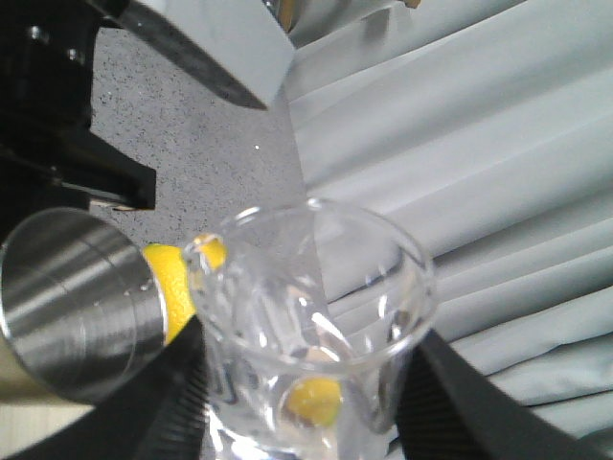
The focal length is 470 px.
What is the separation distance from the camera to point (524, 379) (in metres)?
0.501

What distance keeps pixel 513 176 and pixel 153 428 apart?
0.605 meters

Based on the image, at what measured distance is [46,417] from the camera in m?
0.235

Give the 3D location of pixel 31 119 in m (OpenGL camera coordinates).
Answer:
(-0.084, 0.030, -0.142)

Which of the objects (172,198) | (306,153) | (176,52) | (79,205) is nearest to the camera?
(176,52)

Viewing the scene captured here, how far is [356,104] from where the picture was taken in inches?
29.94

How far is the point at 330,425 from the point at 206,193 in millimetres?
436

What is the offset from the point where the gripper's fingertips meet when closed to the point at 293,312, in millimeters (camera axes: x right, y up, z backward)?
(-4, 12, 15)

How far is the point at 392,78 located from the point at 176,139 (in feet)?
1.304

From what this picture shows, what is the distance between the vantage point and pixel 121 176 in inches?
7.76

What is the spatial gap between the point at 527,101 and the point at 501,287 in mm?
292

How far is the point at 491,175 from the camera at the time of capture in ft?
2.012

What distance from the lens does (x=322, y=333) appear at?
10.4 cm

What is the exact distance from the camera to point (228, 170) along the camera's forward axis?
551mm

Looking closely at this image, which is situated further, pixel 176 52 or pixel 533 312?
pixel 533 312

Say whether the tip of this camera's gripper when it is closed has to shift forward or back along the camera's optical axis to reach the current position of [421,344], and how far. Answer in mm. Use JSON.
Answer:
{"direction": "back", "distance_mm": 21}

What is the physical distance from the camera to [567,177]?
1.887 feet

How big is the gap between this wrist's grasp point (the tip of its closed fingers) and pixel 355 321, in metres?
0.013

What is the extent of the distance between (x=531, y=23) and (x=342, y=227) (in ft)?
2.091

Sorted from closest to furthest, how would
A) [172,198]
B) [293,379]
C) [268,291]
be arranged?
[293,379]
[268,291]
[172,198]

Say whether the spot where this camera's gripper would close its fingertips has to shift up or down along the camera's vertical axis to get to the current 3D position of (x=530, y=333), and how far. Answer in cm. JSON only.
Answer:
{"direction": "down", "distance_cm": 9.2}

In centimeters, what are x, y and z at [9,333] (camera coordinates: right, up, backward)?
(-7.0, -2.7, -11.1)

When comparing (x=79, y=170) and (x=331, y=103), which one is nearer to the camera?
(x=79, y=170)

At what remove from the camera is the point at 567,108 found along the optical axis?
641 mm

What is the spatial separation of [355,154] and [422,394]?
2.214ft

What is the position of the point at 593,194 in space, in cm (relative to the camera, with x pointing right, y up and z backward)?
(34.6, 3.2, -57.8)

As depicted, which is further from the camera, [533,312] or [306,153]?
[306,153]
